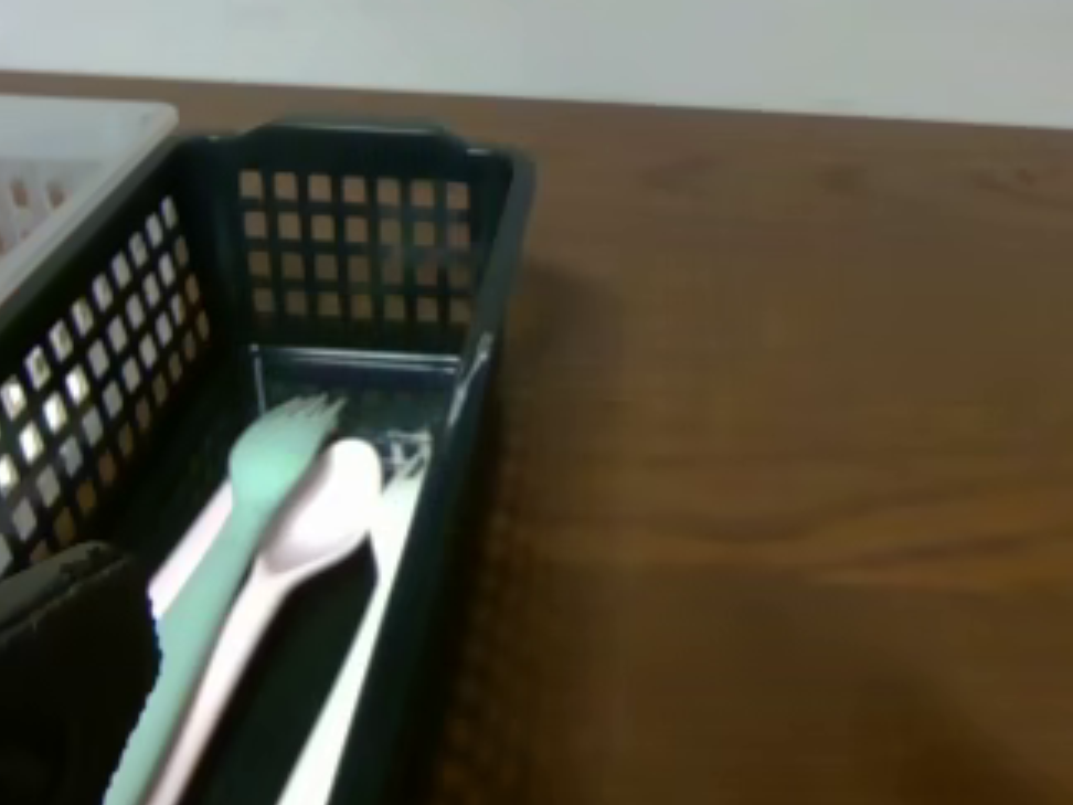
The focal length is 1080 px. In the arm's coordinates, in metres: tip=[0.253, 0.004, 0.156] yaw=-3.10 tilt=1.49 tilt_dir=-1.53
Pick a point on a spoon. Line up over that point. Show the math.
Spoon: pixel (329, 508)
Spot straight below the gripper: below the picture
Offset right in the picture ≈ -0.092 m
Offset up in the picture ≈ 0.166 m
Picture right, in the arm's axes = (cos(yaw), sin(yaw)) = (cos(-3.10), sin(-3.10)) = (-0.999, -0.042)
Picture up, in the arm's axes = (-sin(yaw), cos(yaw)) = (0.042, -0.999)
Move = offset right · picture right + offset up · picture up = -0.092 · (-0.999, -0.042) + 0.166 · (0.042, -0.999) = (0.099, -0.162) m
New position = tip + move = (0.253, 0.004) + (0.099, -0.162) = (0.352, -0.158) m
Distance to move = √(0.099² + (-0.162)²) = 0.190 m
Lined up already (within 0.02 m)? 0.190 ≥ 0.02, so no
